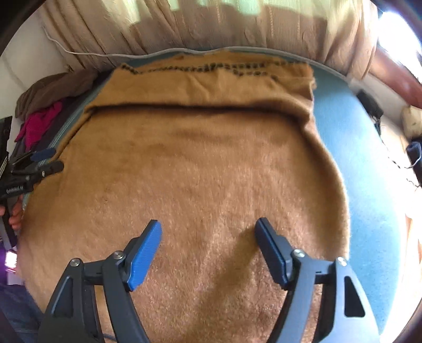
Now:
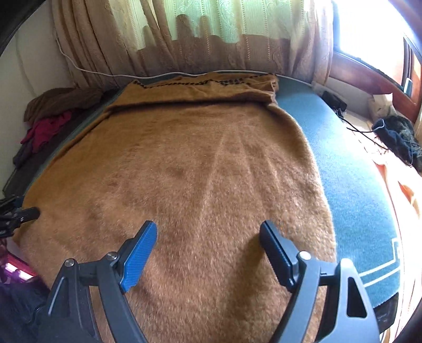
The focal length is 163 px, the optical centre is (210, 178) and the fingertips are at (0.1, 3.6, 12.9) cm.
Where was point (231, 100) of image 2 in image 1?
[248, 107]
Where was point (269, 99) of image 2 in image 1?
[306, 115]
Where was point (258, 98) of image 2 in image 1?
[290, 111]
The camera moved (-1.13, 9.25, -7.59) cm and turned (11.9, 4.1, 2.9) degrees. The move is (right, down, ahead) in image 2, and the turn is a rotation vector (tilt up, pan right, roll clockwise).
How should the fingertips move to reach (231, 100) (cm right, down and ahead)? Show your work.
Same point in image 1: (248, 107)
Lens distortion: too large to triangulate
Estimated depth ≈ 26.1 cm
Right of the camera ≈ 3.8 cm
Down from the camera ≈ -13.8 cm
Offset = (right, down, depth) - fingertips = (3.8, -13.8, 26.1) - (0.1, 3.6, 12.9) = (3.7, -17.4, 13.2) cm
Would closing now pinch that exact spot? no
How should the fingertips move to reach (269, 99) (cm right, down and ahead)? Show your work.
Same point in image 1: (306, 115)
Lens distortion: too large to triangulate
Estimated depth ≈ 23.5 cm
Right of the camera ≈ 9.8 cm
Down from the camera ≈ -13.3 cm
Offset = (right, down, depth) - fingertips = (9.8, -13.3, 23.5) - (0.1, 3.6, 12.9) = (9.7, -16.9, 10.6) cm
Would closing now pinch that exact spot? no
